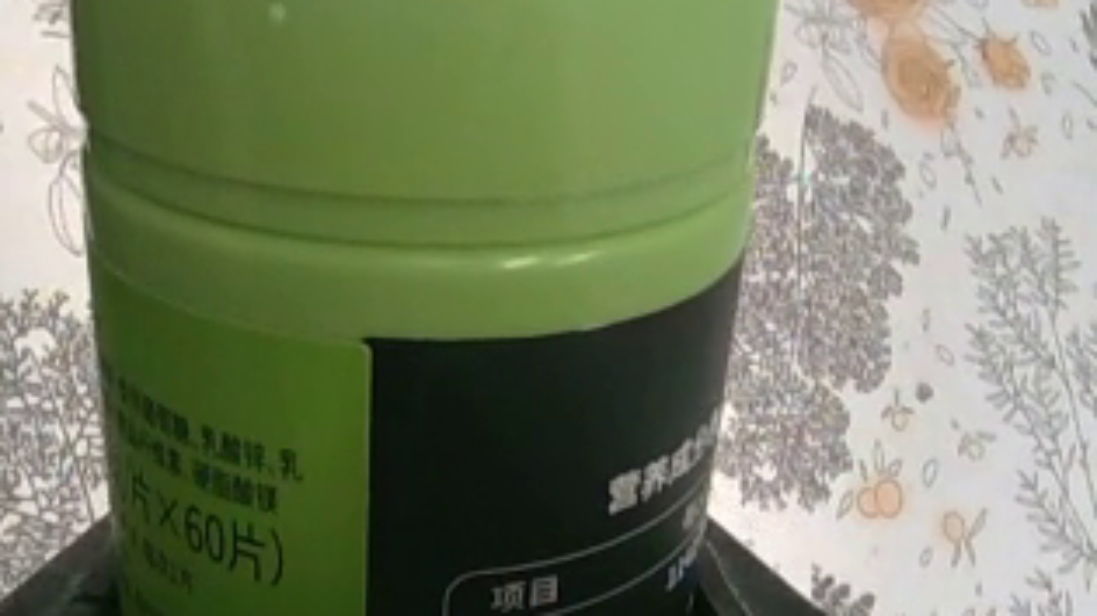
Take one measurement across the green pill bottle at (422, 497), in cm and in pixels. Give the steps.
True span ≈ 4.5 cm
Edge pixels: (113, 497), (705, 497)
Span in the image = 705 − 113 = 592 px
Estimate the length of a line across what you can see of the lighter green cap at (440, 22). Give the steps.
True span ≈ 4.5 cm
Edge pixels: (71, 3), (770, 39)
Span in the image = √((770 − 71)² + (39 − 3)²) = 700 px
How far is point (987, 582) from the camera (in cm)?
40.4
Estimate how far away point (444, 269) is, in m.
0.082
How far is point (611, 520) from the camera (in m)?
0.095
